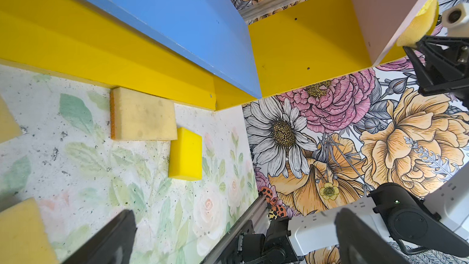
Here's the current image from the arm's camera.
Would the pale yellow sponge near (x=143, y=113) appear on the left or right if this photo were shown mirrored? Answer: Right.
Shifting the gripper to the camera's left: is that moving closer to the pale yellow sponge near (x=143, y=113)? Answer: Yes.
